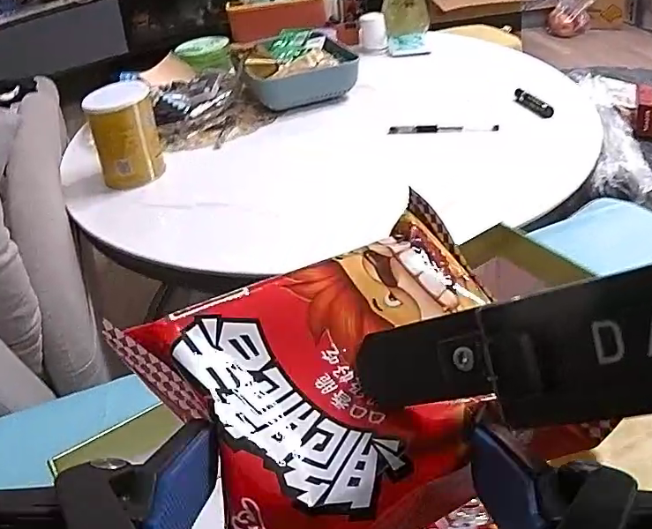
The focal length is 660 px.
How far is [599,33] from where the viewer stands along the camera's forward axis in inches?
93.82

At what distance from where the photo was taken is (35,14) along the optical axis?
1.879 metres

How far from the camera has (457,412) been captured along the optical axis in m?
0.144

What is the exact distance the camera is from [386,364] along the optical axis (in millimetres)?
139

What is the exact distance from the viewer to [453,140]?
2.670ft

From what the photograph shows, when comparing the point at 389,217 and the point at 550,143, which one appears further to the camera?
the point at 550,143

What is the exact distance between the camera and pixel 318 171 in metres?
0.779

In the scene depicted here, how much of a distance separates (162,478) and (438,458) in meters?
0.063

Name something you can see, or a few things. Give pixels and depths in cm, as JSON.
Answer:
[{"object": "red bag", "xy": [308, 423], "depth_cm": 14.4}]

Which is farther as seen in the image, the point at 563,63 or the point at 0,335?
the point at 563,63

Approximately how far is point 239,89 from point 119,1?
51.45 inches

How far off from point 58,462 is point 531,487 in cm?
22.1

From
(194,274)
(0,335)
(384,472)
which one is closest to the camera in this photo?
(384,472)

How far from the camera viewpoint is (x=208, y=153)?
84.7cm

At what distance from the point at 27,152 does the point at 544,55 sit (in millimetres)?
1940

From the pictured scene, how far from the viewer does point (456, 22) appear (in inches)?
81.66

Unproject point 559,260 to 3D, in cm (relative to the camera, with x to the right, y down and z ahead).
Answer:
(12.6, -0.3, 34.3)

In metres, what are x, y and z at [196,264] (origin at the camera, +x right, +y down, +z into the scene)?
(-0.130, -0.001, 0.656)
